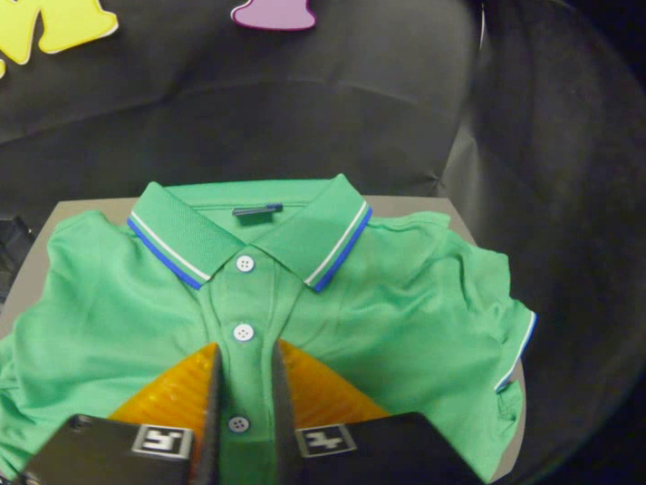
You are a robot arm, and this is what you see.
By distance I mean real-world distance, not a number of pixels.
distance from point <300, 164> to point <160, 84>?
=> In the real scene, point <300, 164> and point <160, 84> are separated by 34.2 cm, point to point.
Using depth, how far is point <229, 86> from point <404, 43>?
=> In the real scene, point <229, 86> and point <404, 43> are separated by 33.8 cm, point to point.
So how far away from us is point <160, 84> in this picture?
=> The image puts point <160, 84> at a depth of 36.8 cm.
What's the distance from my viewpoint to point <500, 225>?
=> The image puts point <500, 225> at a depth of 51.7 cm.
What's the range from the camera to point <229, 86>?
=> Point <229, 86> sits 42.2 cm from the camera.
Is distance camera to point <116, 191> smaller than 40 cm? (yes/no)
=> No
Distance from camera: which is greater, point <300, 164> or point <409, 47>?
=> Between point <409, 47> and point <300, 164>, the one that lies farther from the camera is point <300, 164>.
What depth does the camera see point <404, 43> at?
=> From where the picture was taken, point <404, 43> is about 39.2 cm away.
